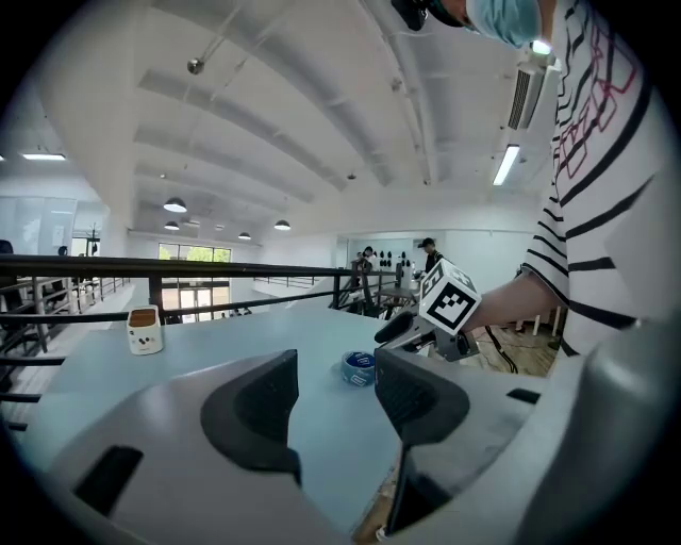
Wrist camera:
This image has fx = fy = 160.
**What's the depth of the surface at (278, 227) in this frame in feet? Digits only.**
16.2

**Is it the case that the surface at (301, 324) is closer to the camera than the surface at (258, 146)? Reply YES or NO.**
YES

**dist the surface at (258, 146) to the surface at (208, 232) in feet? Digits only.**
13.1

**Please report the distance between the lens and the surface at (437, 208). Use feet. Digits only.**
12.3

